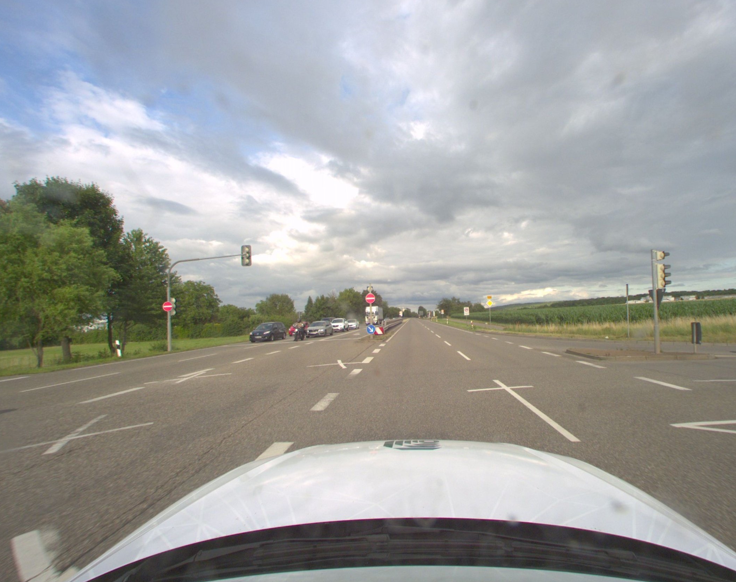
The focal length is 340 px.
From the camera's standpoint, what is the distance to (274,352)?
57.2ft

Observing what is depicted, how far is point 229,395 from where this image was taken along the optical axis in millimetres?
7292

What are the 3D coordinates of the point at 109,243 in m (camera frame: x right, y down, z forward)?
(-18.46, -3.26, 27.41)

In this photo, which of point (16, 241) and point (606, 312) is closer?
point (16, 241)

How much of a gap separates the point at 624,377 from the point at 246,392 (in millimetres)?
8982

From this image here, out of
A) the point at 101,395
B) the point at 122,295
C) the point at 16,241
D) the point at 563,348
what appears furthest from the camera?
the point at 122,295

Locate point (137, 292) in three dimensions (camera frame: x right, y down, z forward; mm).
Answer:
(-16082, 241, 26341)

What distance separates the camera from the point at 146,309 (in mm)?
25482

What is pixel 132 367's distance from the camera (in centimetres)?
1529

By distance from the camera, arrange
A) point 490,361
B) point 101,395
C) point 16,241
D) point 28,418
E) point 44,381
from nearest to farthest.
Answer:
1. point 28,418
2. point 101,395
3. point 490,361
4. point 44,381
5. point 16,241

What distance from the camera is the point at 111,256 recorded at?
26.2 m

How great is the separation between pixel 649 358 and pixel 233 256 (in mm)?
22706

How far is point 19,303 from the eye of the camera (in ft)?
71.5

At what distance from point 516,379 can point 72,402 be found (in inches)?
389

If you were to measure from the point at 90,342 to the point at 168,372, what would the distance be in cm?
8787

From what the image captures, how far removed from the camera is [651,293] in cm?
1132

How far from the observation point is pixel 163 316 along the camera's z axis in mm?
27504

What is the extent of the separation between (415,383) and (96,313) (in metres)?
22.1

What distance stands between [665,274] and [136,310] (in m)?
30.4

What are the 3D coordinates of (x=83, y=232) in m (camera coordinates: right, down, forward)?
(-15.82, -3.15, 21.57)

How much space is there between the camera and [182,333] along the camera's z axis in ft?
271

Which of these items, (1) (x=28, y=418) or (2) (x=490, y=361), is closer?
(1) (x=28, y=418)

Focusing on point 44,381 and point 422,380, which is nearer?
point 422,380
